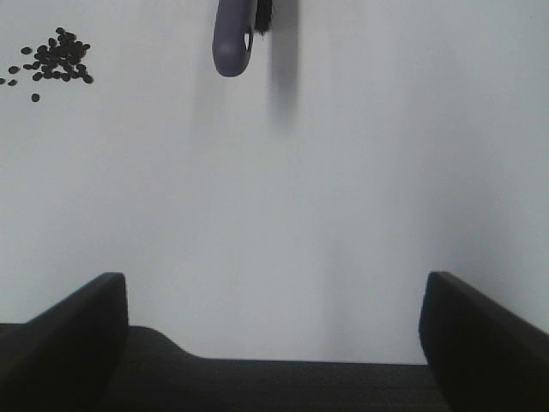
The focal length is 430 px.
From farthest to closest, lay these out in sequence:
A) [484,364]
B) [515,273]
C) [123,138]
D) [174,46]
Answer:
[174,46] → [123,138] → [515,273] → [484,364]

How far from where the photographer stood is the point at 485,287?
376 millimetres

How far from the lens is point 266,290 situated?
382 mm

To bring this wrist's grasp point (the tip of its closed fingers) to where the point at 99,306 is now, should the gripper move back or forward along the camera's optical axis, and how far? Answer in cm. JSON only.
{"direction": "back", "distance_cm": 2.0}

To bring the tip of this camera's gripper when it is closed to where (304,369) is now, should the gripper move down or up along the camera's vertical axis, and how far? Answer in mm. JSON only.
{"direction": "down", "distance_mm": 118}

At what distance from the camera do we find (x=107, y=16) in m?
0.486

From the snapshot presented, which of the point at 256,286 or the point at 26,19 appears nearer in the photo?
the point at 256,286

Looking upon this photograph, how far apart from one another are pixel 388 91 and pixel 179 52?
22.6 centimetres

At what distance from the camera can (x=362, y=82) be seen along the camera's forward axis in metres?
0.446

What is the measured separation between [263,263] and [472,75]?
0.287 meters

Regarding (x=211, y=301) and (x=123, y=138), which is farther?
(x=123, y=138)

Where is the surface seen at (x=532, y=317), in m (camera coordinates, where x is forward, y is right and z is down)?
(0.368, 0.218, 0.107)

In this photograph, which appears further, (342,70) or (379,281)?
(342,70)

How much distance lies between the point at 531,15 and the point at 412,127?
19.2 cm

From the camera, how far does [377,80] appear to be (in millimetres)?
447

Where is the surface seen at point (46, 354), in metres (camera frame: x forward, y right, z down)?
(0.079, -0.041, 0.030)

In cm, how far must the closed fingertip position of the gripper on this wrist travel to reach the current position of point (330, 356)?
27.0

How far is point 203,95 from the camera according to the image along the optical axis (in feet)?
1.471

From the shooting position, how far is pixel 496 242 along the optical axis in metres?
0.389

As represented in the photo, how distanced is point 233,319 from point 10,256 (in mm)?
216

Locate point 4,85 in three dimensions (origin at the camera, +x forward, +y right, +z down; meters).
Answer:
(0.461, -0.287, -0.112)

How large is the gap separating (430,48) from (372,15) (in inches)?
2.87

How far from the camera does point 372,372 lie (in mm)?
356

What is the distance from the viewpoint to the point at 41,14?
490 millimetres

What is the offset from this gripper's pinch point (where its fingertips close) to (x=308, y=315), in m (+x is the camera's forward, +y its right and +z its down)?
(0.254, 0.029, 0.077)

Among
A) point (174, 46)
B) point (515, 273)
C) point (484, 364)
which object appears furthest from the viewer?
point (174, 46)

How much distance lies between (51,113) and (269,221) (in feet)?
0.835
